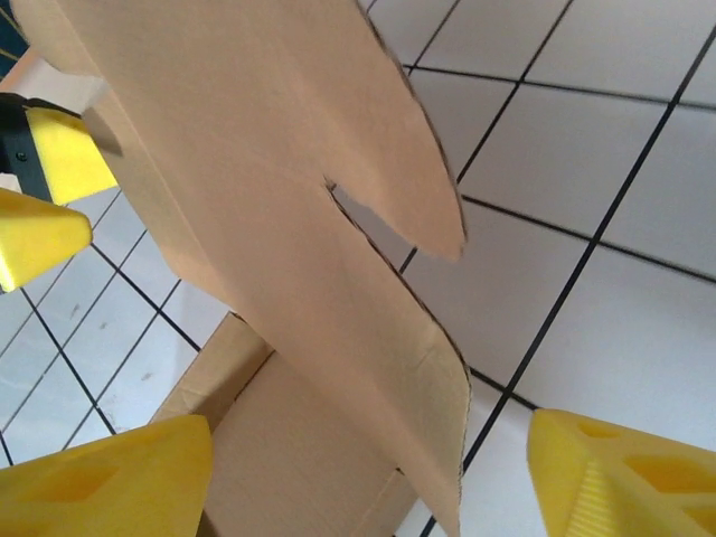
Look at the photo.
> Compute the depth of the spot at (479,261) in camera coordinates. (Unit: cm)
28.1 centimetres.
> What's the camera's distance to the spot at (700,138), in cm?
24.7 centimetres.
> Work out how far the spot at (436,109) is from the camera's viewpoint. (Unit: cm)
34.9 centimetres.
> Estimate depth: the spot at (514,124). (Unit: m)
0.309 metres.
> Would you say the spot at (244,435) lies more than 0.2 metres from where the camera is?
Yes.
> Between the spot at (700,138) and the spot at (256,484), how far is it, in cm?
34.1 centimetres.
